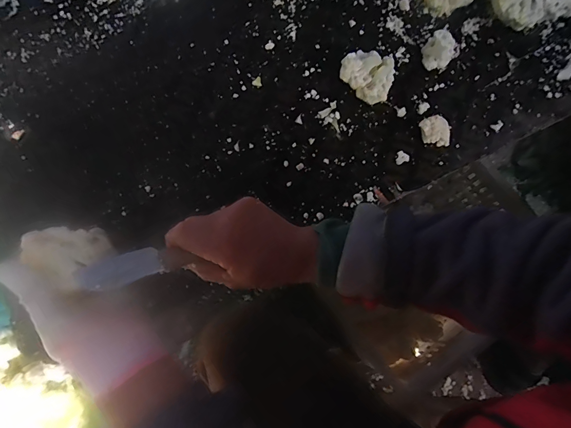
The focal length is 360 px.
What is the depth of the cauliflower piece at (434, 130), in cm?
50.8
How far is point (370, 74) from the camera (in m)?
0.501
